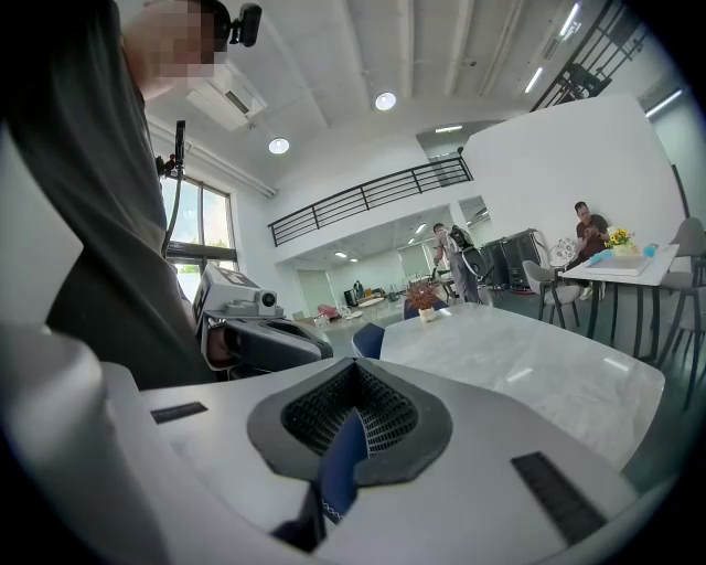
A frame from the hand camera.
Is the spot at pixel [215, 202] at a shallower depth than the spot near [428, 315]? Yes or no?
no
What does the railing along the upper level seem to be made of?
The railing seems to be made of metal.
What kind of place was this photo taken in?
It was taken indoors, in a large room with a high ceiling, tables and chairs.
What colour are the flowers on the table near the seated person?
The flowers on that table are yellow.
